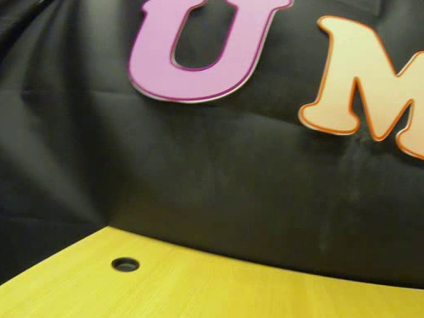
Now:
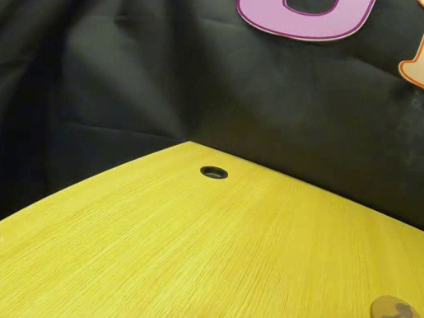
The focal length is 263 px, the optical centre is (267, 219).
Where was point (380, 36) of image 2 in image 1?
[277, 80]
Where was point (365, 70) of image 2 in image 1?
[264, 124]
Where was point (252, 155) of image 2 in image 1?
[168, 235]
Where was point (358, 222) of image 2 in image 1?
[283, 292]
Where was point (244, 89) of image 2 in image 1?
[144, 167]
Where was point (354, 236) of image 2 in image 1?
[276, 312]
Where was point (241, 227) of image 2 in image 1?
out of view
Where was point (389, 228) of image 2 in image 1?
[321, 289]
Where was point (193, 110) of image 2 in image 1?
[106, 192]
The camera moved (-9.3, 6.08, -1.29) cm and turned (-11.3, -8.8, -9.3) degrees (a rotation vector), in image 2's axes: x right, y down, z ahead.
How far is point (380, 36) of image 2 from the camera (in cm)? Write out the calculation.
Match in image 1: (277, 80)
Lens distortion: too large to triangulate
Depth by eye ≈ 37.1 cm
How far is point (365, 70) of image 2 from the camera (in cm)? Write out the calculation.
Match in image 1: (264, 124)
Lens distortion: too large to triangulate
Depth by eye ≈ 41.9 cm
